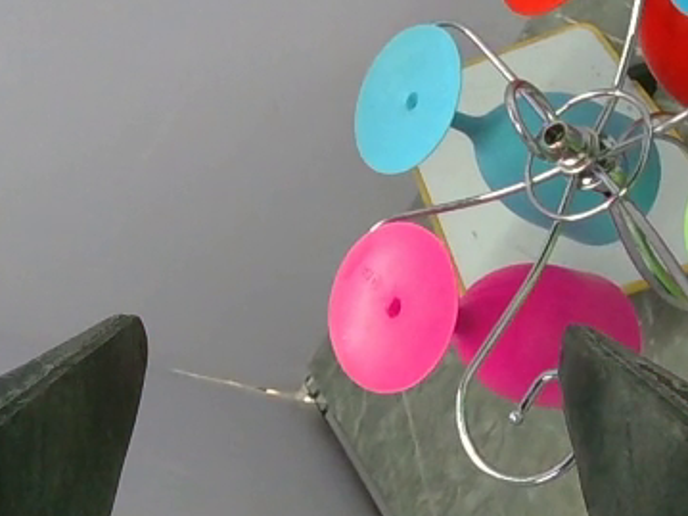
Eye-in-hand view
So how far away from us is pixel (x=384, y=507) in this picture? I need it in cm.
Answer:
77.0 cm
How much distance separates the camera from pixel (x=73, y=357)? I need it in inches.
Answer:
4.6 in
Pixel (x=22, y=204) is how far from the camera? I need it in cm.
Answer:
68.6 cm
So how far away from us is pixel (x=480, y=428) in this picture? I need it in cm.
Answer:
70.1 cm
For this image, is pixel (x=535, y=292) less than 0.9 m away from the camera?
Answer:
yes
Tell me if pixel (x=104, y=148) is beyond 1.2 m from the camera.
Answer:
no
